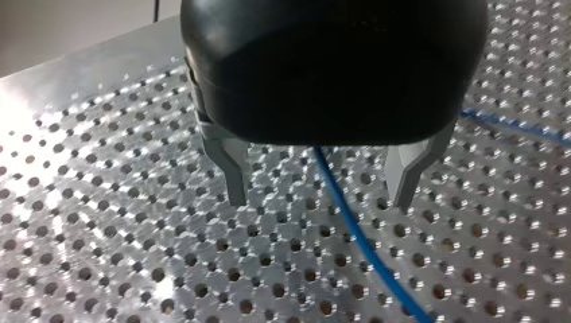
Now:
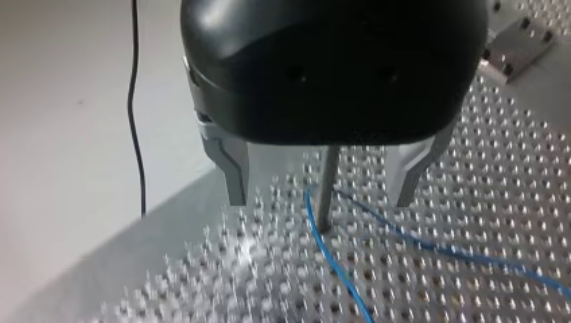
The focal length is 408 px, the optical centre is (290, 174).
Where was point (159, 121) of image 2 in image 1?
out of view
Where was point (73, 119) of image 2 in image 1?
out of view
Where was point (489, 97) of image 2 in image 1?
out of view
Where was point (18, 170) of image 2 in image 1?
out of view
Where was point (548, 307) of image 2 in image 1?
out of view
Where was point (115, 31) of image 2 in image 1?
out of view
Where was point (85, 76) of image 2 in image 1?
out of view
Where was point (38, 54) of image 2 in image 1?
out of view
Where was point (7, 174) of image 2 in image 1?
out of view
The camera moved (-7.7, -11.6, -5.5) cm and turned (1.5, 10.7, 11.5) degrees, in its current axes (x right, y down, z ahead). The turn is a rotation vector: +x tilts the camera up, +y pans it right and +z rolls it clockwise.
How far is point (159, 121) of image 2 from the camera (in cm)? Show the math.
Match in image 1: out of view, so can't triangulate
Depth by eye ≈ 43.1 cm
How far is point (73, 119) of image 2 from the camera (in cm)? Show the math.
Match in image 1: out of view, so can't triangulate
Depth by eye ≈ 43.8 cm
